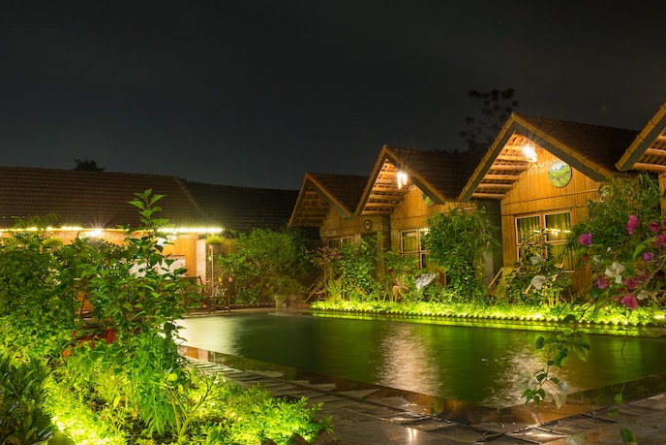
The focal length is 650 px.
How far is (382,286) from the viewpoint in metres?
19.7

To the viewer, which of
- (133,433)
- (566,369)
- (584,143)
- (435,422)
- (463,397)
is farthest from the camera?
(584,143)

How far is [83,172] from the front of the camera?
86.5 feet

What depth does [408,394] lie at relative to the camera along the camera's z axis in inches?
269

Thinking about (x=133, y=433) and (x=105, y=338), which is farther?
(x=105, y=338)

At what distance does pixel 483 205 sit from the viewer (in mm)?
18061

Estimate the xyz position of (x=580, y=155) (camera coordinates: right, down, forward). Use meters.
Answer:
(5.75, -1.55, 15.00)

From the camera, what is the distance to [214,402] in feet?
17.5

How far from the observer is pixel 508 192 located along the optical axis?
1819cm

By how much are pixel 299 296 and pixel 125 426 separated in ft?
62.4

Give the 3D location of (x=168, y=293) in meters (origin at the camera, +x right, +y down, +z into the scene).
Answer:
(-1.29, 0.56, 5.16)

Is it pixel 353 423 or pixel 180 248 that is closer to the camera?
pixel 353 423

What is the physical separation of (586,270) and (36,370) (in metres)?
14.2

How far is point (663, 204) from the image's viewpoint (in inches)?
565

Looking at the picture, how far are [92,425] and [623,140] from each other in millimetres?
16286

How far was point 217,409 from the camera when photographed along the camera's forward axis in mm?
5177

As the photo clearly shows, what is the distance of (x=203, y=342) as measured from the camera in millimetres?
12924

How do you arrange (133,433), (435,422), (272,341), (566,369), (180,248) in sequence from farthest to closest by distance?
1. (180,248)
2. (272,341)
3. (566,369)
4. (435,422)
5. (133,433)

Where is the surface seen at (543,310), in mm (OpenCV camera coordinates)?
(4583, 1918, 14006)

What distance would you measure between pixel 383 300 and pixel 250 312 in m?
5.15

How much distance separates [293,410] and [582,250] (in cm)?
277

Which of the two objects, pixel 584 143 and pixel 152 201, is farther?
pixel 584 143

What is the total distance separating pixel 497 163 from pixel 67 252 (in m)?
13.1
